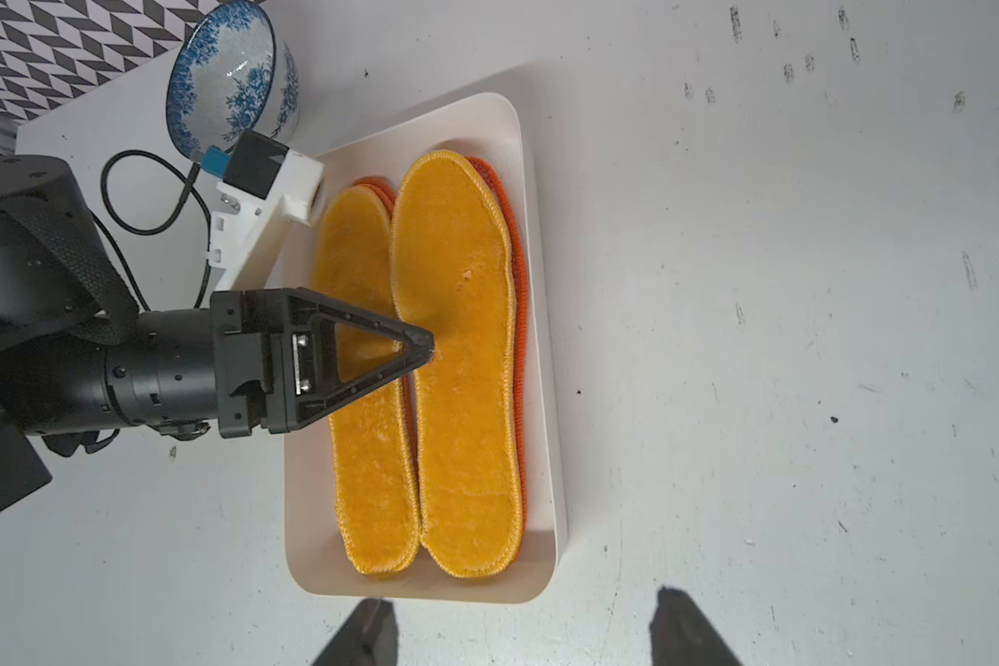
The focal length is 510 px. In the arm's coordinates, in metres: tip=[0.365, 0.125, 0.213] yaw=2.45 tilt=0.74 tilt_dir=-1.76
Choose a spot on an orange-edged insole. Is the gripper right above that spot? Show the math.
Orange-edged insole: at (519, 289)
Spot straight below the gripper: (637, 485)
Offset right in the picture ≈ -0.064 m
Offset up in the picture ≈ 0.104 m
Picture right, in the arm's axes = (cos(yaw), sin(yaw)) = (cos(2.45), sin(2.45)) = (-0.770, 0.638)
Picture up, in the arm's axes = (-sin(yaw), cos(yaw)) = (-0.638, -0.770)
Move = offset right × picture right + offset up × picture up = -0.064 × (-0.770, 0.638) + 0.104 × (-0.638, -0.770) = (-0.017, -0.121) m
New position = tip + move = (0.365, 0.125) + (-0.017, -0.121) = (0.348, 0.004) m
Distance to move = √((-0.017)² + (-0.121)²) = 0.122 m
Lined up (within 0.02 m)? 0.122 ≥ 0.02, so no
